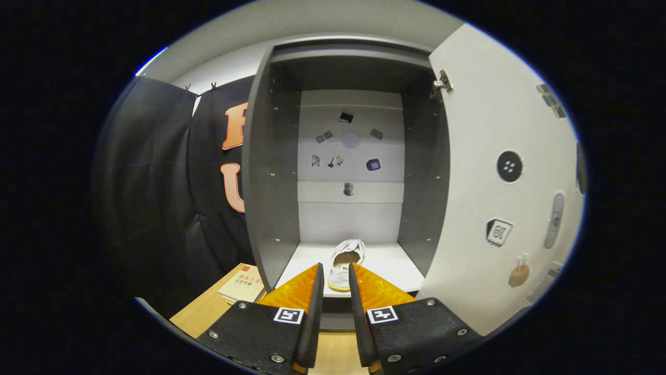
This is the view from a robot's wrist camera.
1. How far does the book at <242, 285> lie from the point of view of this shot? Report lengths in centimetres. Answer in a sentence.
The book at <242, 285> is at a depth of 46.8 centimetres.
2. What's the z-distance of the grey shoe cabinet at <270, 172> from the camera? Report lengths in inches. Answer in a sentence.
The grey shoe cabinet at <270, 172> is at a depth of 12.5 inches.
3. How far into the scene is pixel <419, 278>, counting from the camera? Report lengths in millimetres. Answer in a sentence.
Looking through the camera, pixel <419, 278> is about 299 millimetres away.
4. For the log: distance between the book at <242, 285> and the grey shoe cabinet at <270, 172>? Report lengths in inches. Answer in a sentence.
The Euclidean distance from the book at <242, 285> to the grey shoe cabinet at <270, 172> measures 20.0 inches.
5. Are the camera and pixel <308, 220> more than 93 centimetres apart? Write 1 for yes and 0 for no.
0
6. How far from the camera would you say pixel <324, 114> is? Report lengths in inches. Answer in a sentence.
Seen from the camera, pixel <324, 114> lies at a depth of 18.9 inches.
